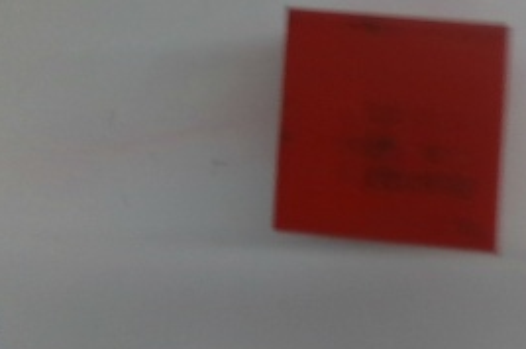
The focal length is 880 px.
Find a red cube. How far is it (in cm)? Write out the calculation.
Location: (393, 130)
Opposite edges: (384, 241), (400, 16)
Size in the image = sqrt((400 - 384)^2 + (241 - 16)^2) = 226 px
True size: about 5.0 cm
Distance = focal length * true size / size in the image = 880 * 5.0 / 226 = 19.5 cm
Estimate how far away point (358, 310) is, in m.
0.249
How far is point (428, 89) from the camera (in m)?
0.196
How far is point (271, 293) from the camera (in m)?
0.251
